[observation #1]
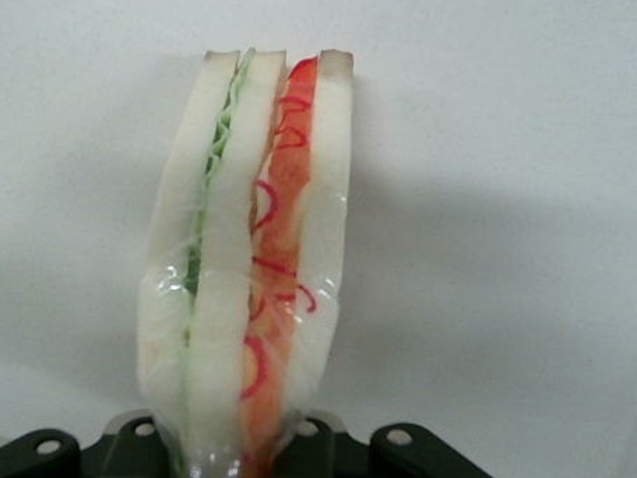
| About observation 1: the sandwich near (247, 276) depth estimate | 13.6 cm |
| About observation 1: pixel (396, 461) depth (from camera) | 10.8 cm |
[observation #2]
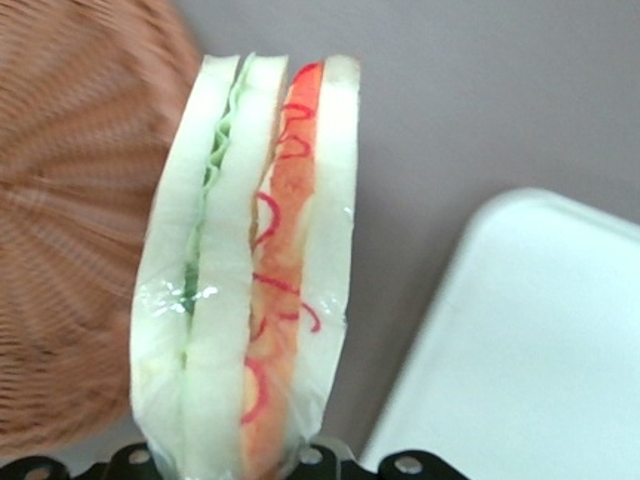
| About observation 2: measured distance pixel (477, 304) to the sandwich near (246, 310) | 22.3 cm |
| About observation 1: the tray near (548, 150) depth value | 21.6 cm |
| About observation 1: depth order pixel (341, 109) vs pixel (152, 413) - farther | pixel (341, 109) |
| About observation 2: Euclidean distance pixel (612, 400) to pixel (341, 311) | 27.0 cm |
